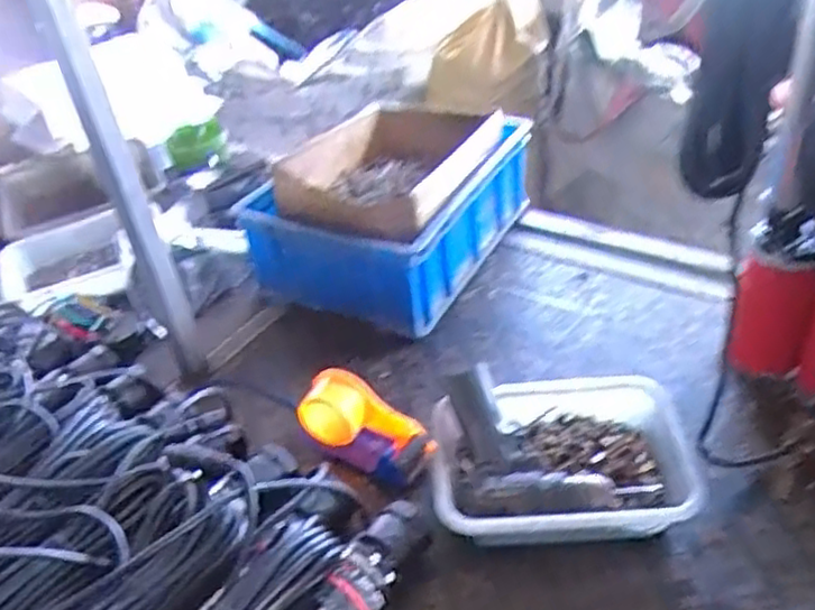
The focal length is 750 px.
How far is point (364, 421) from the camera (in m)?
0.811
